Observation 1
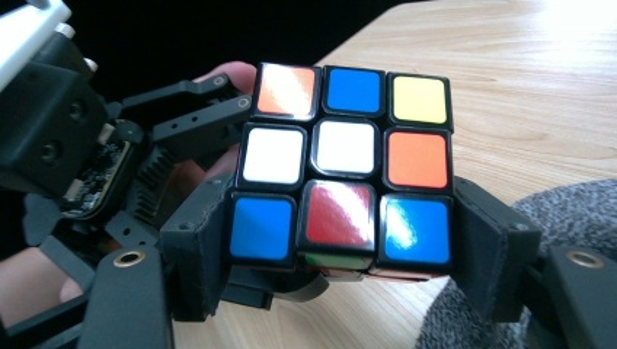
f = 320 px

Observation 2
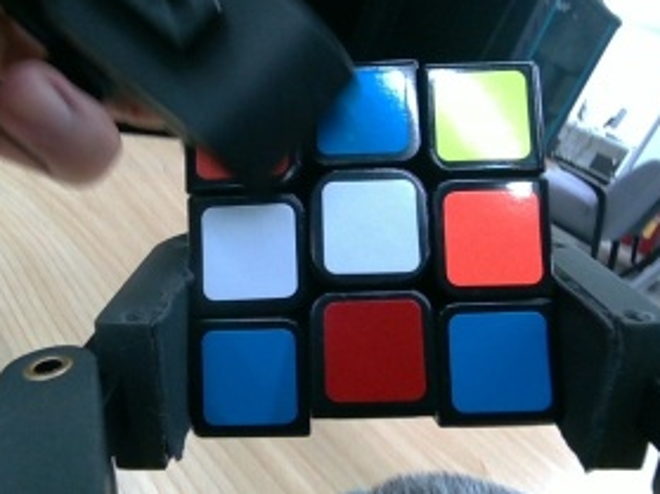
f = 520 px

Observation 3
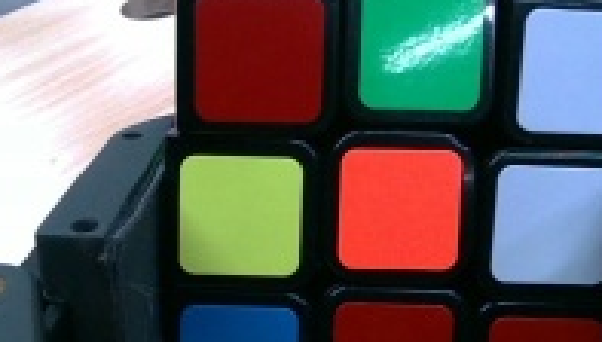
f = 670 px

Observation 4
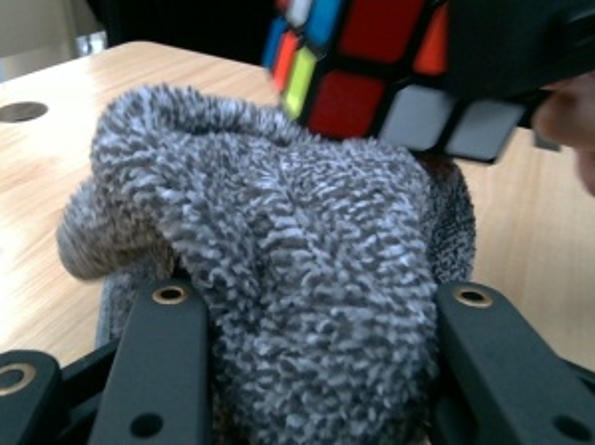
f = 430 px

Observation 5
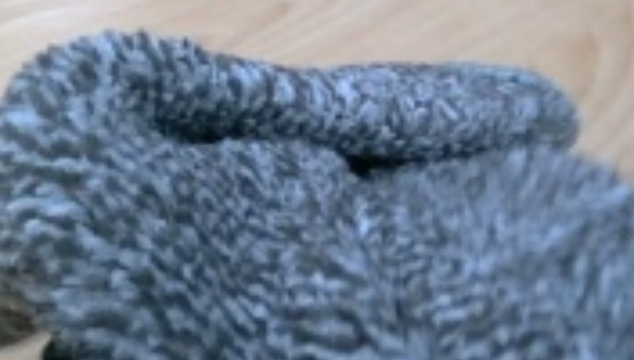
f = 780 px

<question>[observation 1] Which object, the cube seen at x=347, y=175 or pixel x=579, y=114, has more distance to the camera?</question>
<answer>pixel x=579, y=114</answer>
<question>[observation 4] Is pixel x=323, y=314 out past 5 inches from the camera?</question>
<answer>no</answer>
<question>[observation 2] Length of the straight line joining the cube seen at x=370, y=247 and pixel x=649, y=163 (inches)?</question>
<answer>134.9 inches</answer>
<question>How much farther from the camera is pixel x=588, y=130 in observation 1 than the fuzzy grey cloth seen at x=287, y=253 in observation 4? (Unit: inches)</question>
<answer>5.7 inches</answer>
